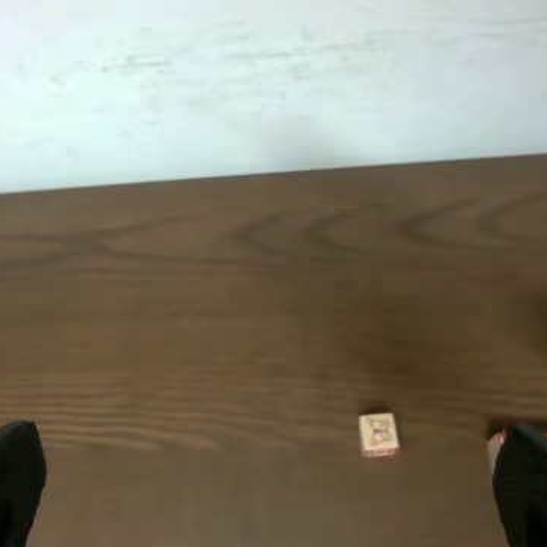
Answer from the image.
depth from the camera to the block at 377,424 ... 43.9 cm.
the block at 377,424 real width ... 3.3 cm.
